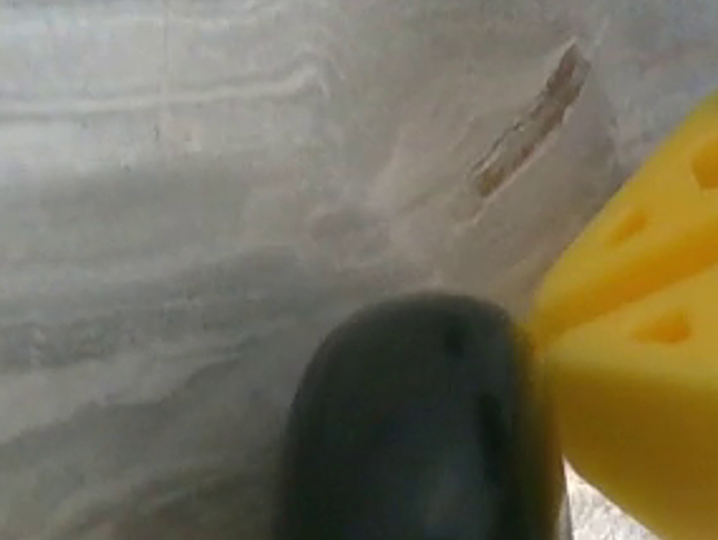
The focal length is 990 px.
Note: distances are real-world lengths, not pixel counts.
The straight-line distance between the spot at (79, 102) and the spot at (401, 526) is 40 mm.
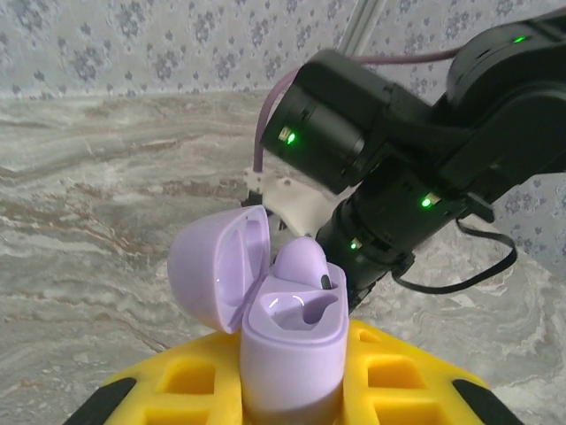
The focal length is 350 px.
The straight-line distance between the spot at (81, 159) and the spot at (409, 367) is 426 mm.
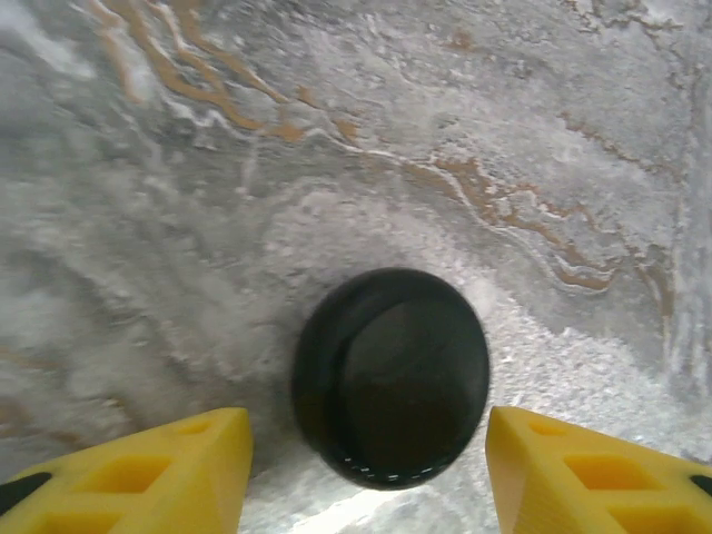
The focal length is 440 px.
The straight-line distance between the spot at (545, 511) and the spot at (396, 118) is 93 mm.
